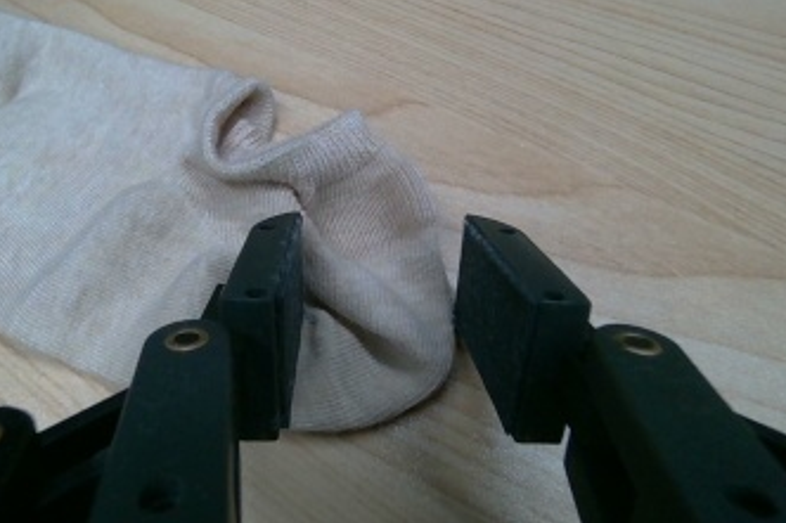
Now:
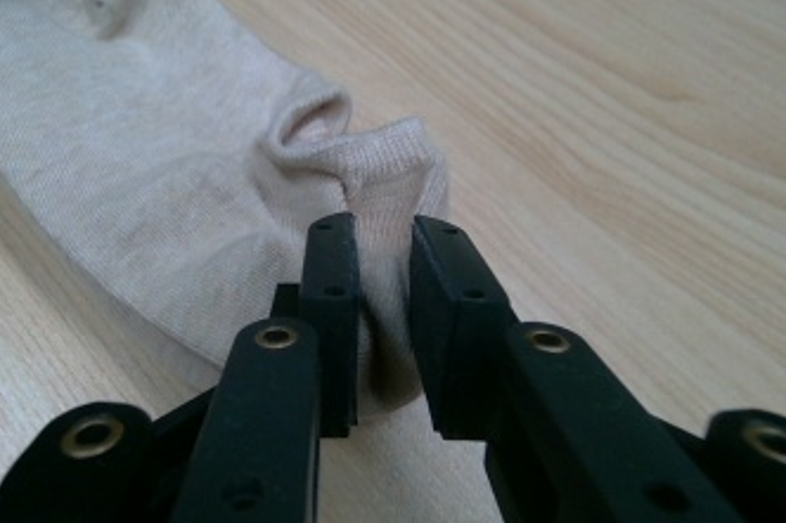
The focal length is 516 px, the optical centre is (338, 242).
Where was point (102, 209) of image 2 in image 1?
moved
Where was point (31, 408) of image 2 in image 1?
out of view
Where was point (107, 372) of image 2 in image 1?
out of view
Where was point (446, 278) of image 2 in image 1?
on the gripper
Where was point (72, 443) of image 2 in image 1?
on the gripper
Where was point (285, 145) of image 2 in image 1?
moved
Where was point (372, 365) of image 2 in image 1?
moved
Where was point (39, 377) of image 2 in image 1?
out of view
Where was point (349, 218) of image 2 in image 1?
moved
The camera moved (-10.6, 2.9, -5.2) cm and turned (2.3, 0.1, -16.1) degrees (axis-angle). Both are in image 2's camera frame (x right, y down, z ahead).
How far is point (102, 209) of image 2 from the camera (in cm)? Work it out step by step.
Match in image 1: it moved, so can't triangulate
Depth ≈ 10.5 cm
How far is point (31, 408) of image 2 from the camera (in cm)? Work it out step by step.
Match in image 1: out of view, so can't triangulate
Depth ≈ 11.4 cm
